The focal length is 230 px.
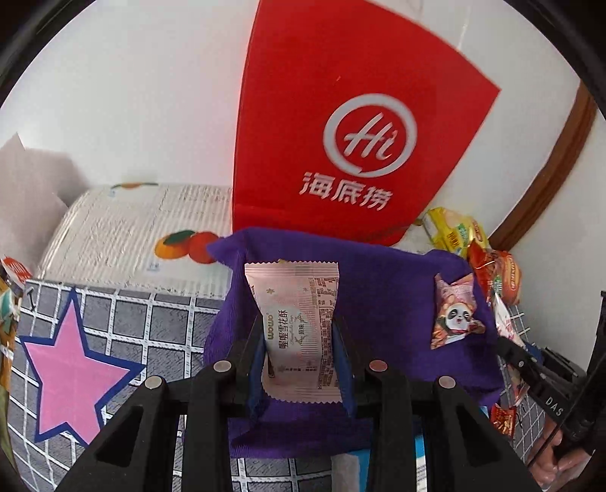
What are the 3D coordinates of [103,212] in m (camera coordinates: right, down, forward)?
(-0.275, -0.071, 0.237)

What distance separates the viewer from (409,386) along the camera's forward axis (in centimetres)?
6.3

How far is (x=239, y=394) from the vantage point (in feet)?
0.22

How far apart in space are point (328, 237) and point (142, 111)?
29.8 centimetres

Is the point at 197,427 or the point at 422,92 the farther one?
the point at 422,92

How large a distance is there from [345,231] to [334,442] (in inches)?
8.71

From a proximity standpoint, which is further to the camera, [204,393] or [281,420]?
[281,420]

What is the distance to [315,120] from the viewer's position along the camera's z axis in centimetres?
15.9

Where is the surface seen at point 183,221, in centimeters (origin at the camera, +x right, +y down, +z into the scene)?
(-14.7, -5.2, 26.6)

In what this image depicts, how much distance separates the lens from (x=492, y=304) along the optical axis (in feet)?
0.91

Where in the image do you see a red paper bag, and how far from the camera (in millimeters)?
[352, 124], 162 millimeters

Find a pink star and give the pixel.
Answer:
[71, 366]

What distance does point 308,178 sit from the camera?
0.21 meters

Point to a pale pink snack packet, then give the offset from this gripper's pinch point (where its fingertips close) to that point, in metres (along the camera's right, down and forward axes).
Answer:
[295, 326], offset (-0.001, -0.004, -0.023)

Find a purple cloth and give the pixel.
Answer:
(383, 287)

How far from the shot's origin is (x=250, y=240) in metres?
0.23

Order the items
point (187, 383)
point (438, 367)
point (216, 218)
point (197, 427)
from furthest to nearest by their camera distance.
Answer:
1. point (216, 218)
2. point (438, 367)
3. point (187, 383)
4. point (197, 427)

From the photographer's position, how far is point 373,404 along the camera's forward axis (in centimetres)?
6.2

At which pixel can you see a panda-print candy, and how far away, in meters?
(455, 314), 0.230 meters

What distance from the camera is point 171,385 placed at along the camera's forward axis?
0.07 meters

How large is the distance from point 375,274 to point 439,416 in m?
0.23

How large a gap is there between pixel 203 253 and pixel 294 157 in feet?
0.47
